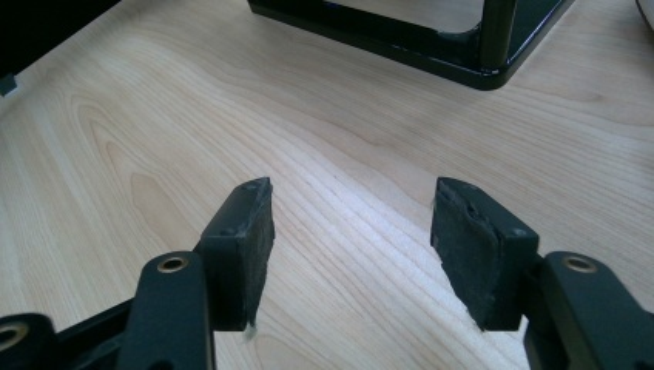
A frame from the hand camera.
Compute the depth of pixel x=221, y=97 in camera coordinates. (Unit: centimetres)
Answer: 28.6 centimetres
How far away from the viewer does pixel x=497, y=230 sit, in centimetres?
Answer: 7.1 centimetres
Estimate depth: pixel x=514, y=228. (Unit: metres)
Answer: 0.070 metres
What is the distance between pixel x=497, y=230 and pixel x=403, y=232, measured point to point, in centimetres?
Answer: 11.1 centimetres
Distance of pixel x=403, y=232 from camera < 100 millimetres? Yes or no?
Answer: No
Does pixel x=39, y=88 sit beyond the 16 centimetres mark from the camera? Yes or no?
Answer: Yes
